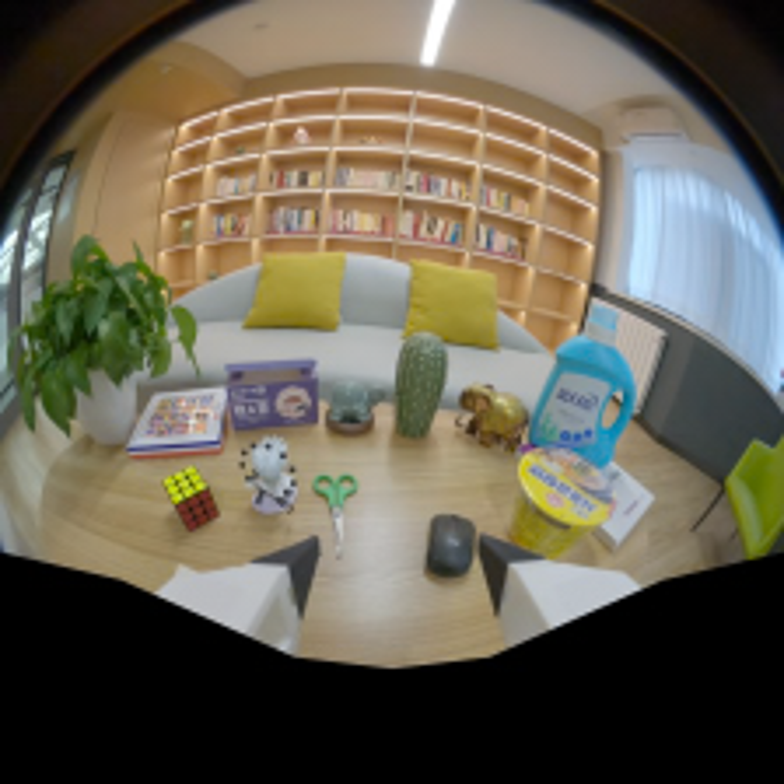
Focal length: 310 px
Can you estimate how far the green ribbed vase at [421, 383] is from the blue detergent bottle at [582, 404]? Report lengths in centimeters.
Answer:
The blue detergent bottle at [582, 404] and the green ribbed vase at [421, 383] sit about 28.6 centimeters from each other.
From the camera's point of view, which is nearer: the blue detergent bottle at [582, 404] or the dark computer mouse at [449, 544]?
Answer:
Between the blue detergent bottle at [582, 404] and the dark computer mouse at [449, 544], the lens is nearest to the dark computer mouse.
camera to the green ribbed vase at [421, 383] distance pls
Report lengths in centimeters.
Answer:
Looking through the camera, the green ribbed vase at [421, 383] is about 50.2 centimeters away.
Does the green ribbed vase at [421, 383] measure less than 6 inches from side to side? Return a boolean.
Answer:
true
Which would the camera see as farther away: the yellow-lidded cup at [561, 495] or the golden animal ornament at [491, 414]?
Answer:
Comparing the yellow-lidded cup at [561, 495] with the golden animal ornament at [491, 414], the object at greater depth is the golden animal ornament.
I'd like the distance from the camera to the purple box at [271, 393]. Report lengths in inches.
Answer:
From the lens, the purple box at [271, 393] is about 20.0 inches away.
